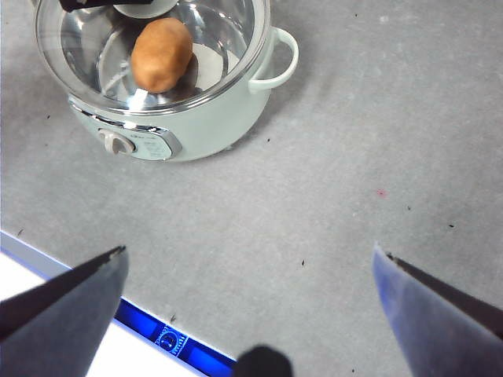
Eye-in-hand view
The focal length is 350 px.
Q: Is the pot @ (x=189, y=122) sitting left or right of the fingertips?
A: Looks like left.
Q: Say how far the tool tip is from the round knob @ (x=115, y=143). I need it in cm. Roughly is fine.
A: 29 cm away.
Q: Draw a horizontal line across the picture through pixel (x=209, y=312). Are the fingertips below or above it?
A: In the picture, the fingertips are above pixel (x=209, y=312).
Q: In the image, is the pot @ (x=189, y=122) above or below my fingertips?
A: The pot @ (x=189, y=122) appears above the fingertips in the image.
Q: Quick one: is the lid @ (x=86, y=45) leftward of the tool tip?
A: Yes.
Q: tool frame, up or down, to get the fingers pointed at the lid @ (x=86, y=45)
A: It's up in the gripper's frame.
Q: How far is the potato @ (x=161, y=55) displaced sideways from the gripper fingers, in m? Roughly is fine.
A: My estimate is 0.10 m left.
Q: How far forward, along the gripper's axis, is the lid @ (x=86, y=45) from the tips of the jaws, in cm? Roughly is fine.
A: Still 34 cm.
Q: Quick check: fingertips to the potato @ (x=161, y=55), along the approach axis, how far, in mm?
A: Approx. 297 mm.
